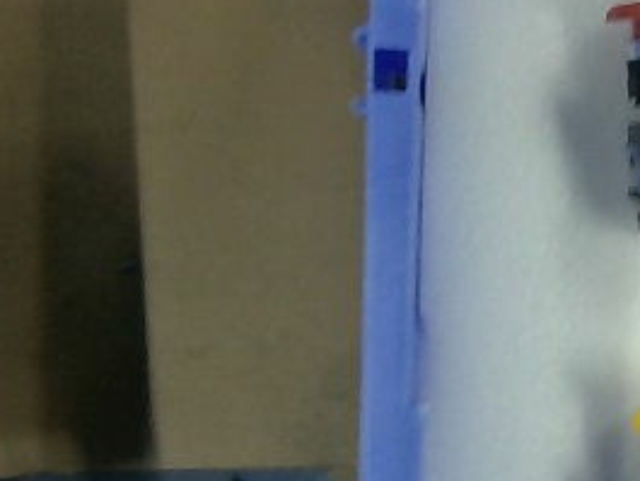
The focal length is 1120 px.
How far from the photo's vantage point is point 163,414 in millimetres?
419

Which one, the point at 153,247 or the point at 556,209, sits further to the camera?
the point at 153,247

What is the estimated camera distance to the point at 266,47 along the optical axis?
403 mm

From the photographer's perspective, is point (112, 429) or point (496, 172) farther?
point (112, 429)

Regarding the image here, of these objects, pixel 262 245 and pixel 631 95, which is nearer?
pixel 631 95

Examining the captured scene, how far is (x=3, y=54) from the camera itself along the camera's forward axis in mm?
411

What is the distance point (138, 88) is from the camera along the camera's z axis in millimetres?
409

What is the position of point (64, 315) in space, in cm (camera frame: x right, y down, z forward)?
(-9.0, 2.7, 41.8)

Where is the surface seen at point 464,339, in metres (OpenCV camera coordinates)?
(0.048, 0.033, 0.374)

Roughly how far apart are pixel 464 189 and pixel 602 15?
73mm

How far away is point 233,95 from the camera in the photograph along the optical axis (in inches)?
15.98

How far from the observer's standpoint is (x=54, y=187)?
41.4cm

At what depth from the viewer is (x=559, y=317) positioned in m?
0.371

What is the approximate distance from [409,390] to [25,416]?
201 millimetres

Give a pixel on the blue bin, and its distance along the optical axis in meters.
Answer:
[399, 407], 0.269 meters

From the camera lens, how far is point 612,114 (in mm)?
364

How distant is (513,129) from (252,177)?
0.320 ft

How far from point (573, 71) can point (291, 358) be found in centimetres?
14.5
